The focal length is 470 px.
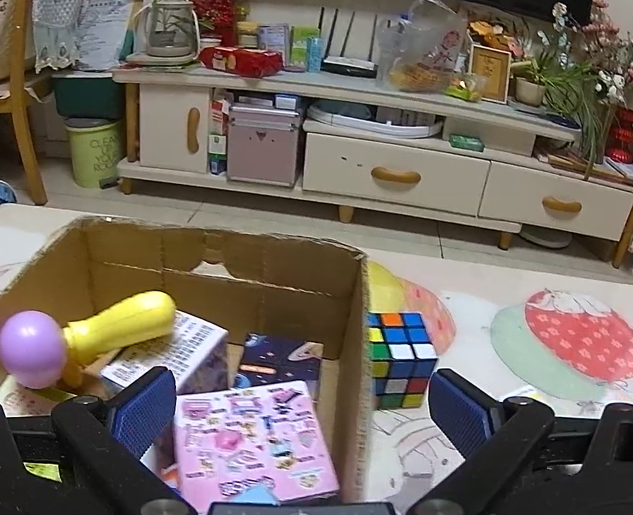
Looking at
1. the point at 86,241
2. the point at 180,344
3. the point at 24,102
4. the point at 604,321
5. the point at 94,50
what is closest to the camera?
the point at 180,344

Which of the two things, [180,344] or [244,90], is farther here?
[244,90]

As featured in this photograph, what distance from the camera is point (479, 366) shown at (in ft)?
1.190

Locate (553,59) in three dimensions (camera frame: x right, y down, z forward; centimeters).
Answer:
(76.0, -63.4, 127.3)

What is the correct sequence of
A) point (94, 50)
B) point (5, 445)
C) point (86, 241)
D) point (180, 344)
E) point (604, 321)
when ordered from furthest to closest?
point (94, 50)
point (604, 321)
point (86, 241)
point (180, 344)
point (5, 445)

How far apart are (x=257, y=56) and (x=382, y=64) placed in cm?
36.4

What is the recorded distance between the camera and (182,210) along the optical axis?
139.9 cm

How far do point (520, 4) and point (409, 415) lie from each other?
1410mm

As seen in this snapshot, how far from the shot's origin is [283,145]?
127.7 cm

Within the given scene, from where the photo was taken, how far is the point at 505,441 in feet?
0.261

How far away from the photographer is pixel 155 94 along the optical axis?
1.270 m

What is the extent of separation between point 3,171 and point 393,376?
72.75 inches

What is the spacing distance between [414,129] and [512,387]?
103.7 centimetres

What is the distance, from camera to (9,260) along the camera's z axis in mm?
399

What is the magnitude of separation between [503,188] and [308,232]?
58.0 cm

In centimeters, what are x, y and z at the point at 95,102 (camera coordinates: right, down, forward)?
(-70.8, -50.0, 133.8)

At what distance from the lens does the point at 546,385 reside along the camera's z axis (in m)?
0.345

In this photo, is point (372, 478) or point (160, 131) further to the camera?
point (160, 131)

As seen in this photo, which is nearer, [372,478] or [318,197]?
[372,478]

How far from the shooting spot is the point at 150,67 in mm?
1251

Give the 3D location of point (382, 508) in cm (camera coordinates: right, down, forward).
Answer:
(1.0, 3.7, 6.3)

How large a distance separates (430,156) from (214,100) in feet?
2.057

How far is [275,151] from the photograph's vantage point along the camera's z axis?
4.226 ft
